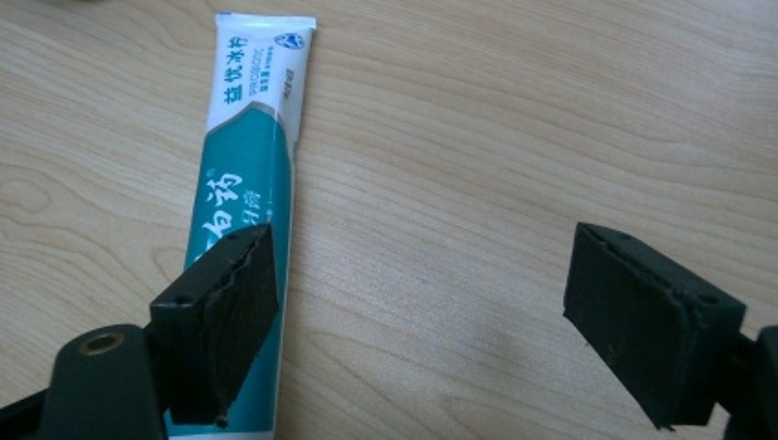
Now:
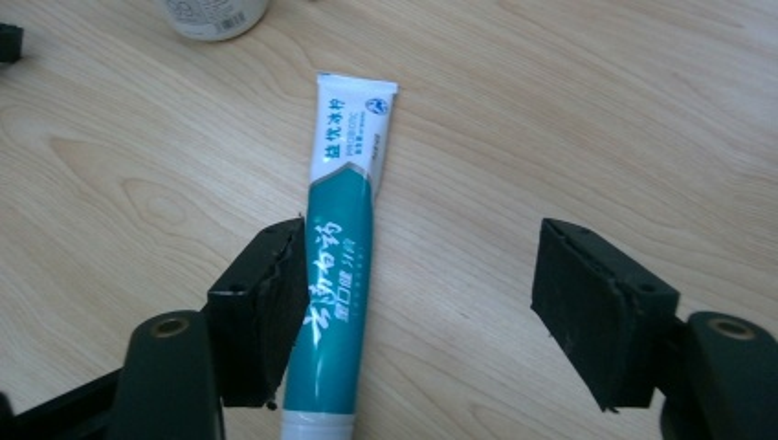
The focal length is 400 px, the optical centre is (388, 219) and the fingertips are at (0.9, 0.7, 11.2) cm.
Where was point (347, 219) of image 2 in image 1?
[251, 167]
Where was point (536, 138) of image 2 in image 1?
[490, 61]
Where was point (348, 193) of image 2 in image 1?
[251, 137]
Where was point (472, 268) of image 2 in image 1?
[428, 220]
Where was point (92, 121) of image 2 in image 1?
out of view
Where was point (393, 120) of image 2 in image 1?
[313, 59]
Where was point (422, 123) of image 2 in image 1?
[350, 60]
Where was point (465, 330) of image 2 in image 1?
[425, 300]
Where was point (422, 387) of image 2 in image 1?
[374, 383]
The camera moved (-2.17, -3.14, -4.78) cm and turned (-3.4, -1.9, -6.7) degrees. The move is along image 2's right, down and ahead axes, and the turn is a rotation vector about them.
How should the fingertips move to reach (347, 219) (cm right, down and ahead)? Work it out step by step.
Same point in image 1: (251, 167)
Lens distortion: small
With the camera's turn undone = (251, 167) rotated by (3.4, 1.9, 6.7) degrees = (273, 128)
Shift in y = 128 - 219 = -91 px
Pixels from centre = 128 - 219 = -91 px
Depth = (focal length × move down - pixels from centre × move ahead) / shift = (400 × (-3.14) - (-91) × (-4.78)) / (-91) = (-1256 - 434.98) / (-91) = -1690.98 / (-91) = 18.6 cm
Right of the camera = (x - centre x) × depth / focal length = (347 - 388) × 18.6 / 400 = -1.9 cm
Down from the camera = (y - centre y) × depth / focal length = (219 - 219) × 18.6 / 400 = 0.0 cm
From the fingertips = (right, down, depth) - fingertips = (-1.9, 0.0, 18.6) - (0.9, 0.7, 11.2) = (-2.8, -0.7, 7.4) cm
Would the fingertips close on that exact spot? no
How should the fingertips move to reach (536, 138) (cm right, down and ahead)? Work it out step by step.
Same point in image 1: (490, 61)
Lens distortion: small
With the camera's turn undone = (490, 61) rotated by (3.4, 1.9, 6.7) degrees = (527, 46)
Shift in y = 46 - 138 = -92 px
Pixels from centre = 46 - 219 = -173 px
Depth = (focal length × move down - pixels from centre × move ahead) / shift = (400 × (-3.14) - (-173) × (-4.78)) / (-92) = (-1256 - 826.94) / (-92) = -2082.94 / (-92) = 22.6 cm
Right of the camera = (x - centre x) × depth / focal length = (536 - 388) × 22.6 / 400 = 8.4 cm
Down from the camera = (y - centre y) × depth / focal length = (138 - 219) × 22.6 / 400 = -4.6 cm
From the fingertips = (right, down, depth) - fingertips = (8.4, -4.6, 22.6) - (0.9, 0.7, 11.2) = (7.5, -5.3, 11.4) cm
Would the fingertips close on that exact spot? no
